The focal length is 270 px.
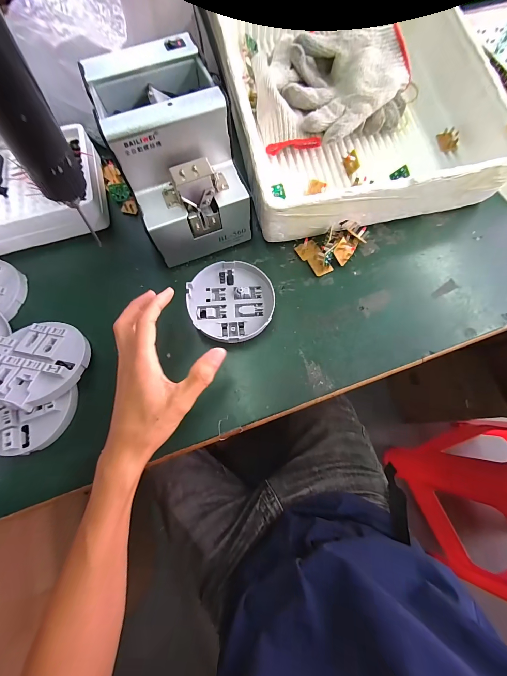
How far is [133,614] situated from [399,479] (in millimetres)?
917

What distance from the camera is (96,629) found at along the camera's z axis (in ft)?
0.746

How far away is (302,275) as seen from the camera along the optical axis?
1.188 feet

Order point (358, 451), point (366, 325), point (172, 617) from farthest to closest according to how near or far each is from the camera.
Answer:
point (172, 617), point (358, 451), point (366, 325)

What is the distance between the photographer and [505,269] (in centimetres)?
35.5

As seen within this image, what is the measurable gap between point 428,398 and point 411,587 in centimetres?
62.4

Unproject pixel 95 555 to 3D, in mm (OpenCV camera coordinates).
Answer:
(-131, 181, 225)

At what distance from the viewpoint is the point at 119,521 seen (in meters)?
0.238

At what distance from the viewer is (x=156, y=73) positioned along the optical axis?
0.954 ft

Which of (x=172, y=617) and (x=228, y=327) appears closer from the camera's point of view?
(x=228, y=327)

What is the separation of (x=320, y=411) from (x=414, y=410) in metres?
0.532

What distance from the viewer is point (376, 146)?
1.296ft

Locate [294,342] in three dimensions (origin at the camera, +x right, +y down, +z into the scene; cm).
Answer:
(5.0, 0.6, 32.9)

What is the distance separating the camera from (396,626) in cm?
22.5

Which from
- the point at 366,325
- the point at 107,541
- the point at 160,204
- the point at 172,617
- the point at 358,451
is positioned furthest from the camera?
the point at 172,617

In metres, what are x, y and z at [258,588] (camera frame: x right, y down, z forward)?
(0.006, 0.315, 0.339)

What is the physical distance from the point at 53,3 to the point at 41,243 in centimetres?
26.3

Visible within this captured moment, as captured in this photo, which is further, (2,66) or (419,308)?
(419,308)

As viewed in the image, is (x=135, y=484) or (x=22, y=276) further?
(x=22, y=276)

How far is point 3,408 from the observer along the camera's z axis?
0.936 ft

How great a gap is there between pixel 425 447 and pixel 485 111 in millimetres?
843

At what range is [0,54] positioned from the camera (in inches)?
5.46

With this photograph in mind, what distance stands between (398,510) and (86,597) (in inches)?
16.28
